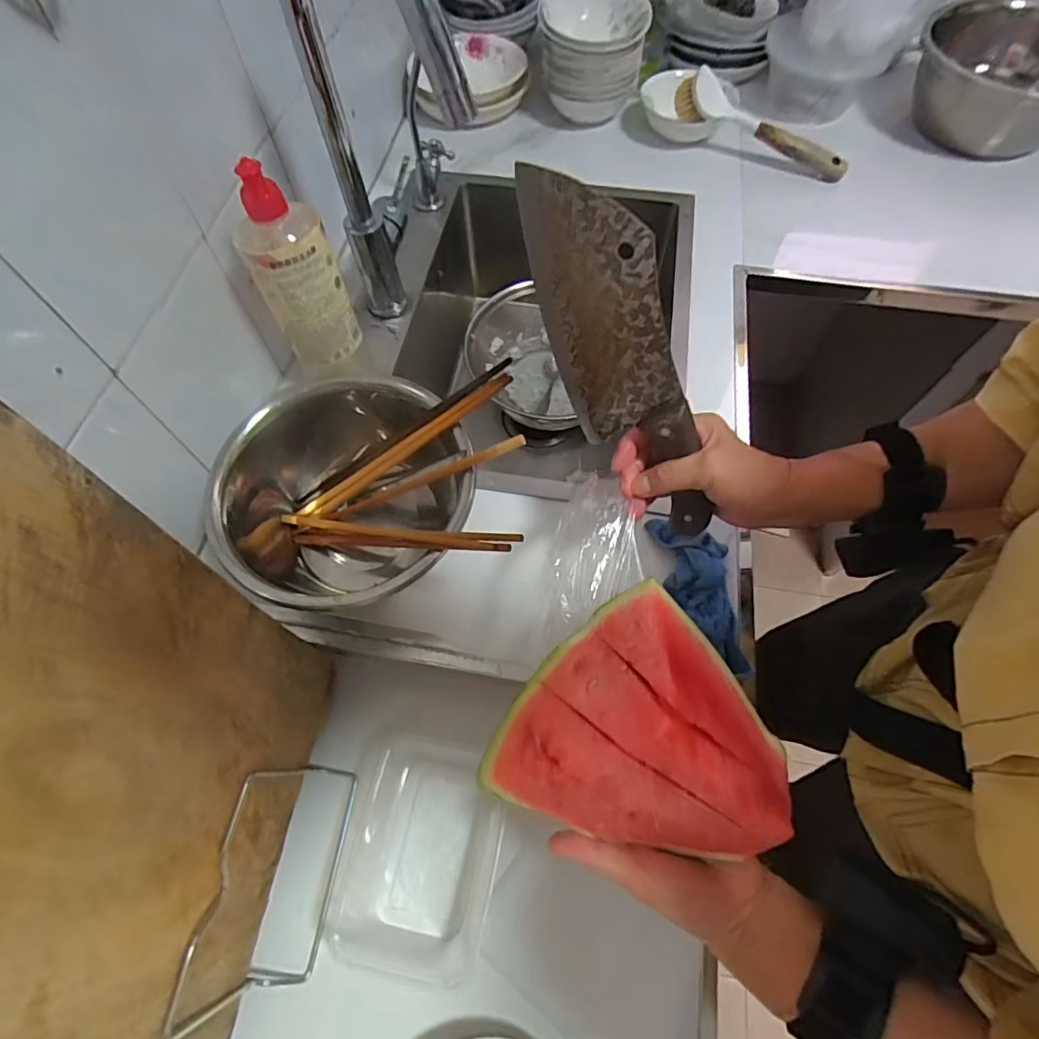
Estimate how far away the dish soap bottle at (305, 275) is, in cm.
49.6
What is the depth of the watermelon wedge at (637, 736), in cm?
30.6
